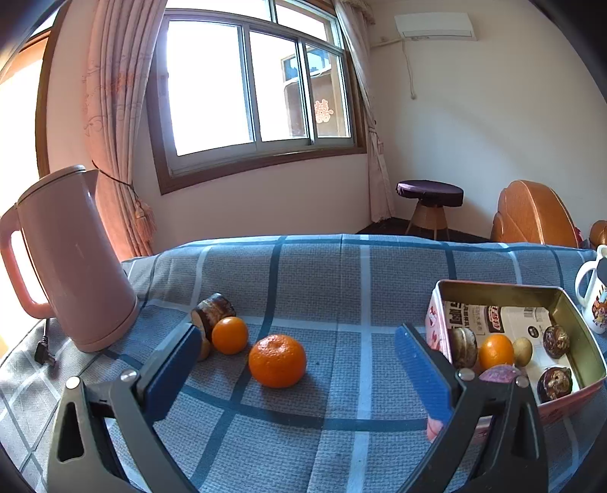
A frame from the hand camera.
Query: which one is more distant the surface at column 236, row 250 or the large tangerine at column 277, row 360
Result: In this photo, of the surface at column 236, row 250 and the large tangerine at column 277, row 360, the more distant one is the surface at column 236, row 250.
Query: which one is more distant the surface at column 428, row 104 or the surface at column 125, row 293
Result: In this photo, of the surface at column 428, row 104 and the surface at column 125, row 293, the more distant one is the surface at column 428, row 104.
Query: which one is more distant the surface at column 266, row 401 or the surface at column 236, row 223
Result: In this photo, of the surface at column 266, row 401 and the surface at column 236, row 223, the more distant one is the surface at column 236, row 223.
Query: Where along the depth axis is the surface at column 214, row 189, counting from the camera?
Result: The surface at column 214, row 189 appears at a camera distance of 106.3 centimetres.
